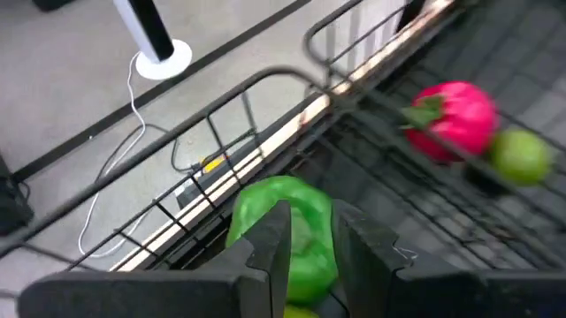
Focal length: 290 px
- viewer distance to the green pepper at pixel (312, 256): 16.6 cm
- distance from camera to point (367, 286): 6.8 cm
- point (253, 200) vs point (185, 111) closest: point (253, 200)
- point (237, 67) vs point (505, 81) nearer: point (505, 81)
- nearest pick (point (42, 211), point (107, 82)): point (42, 211)
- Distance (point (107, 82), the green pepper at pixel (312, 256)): 183.5 cm
